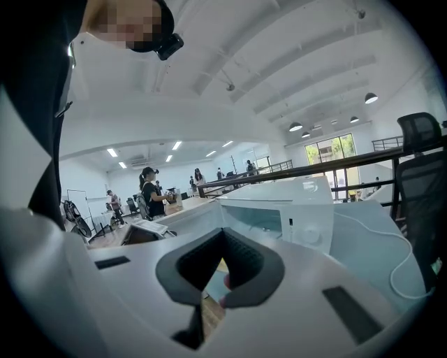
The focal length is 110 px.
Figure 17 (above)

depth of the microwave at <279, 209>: 27 centimeters.
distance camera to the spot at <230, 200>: 43 centimeters.
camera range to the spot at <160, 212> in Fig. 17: 138 centimeters.
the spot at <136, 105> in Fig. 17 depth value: 170 centimeters.
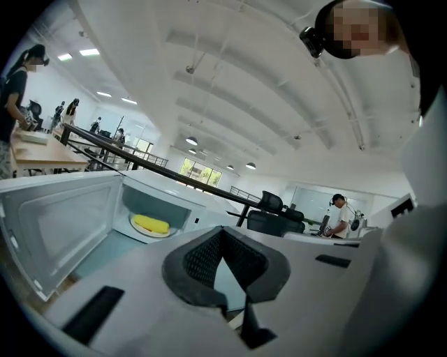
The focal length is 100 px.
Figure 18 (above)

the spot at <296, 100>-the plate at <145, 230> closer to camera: The plate at <145, 230>.
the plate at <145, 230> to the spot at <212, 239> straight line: 43 centimeters.
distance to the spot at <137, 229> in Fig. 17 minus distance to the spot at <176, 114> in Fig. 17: -212 centimeters.
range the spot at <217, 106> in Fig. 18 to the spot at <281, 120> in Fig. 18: 239 centimeters.
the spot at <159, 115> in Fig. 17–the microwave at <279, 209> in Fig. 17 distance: 285 centimeters.
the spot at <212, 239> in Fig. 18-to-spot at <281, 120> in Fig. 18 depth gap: 301 centimeters.
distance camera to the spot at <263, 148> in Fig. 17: 470 centimeters.
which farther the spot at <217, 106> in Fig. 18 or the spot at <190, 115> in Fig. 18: The spot at <190, 115> in Fig. 18.
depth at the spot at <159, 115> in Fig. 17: 203 centimeters.
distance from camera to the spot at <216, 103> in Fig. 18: 344 centimeters.
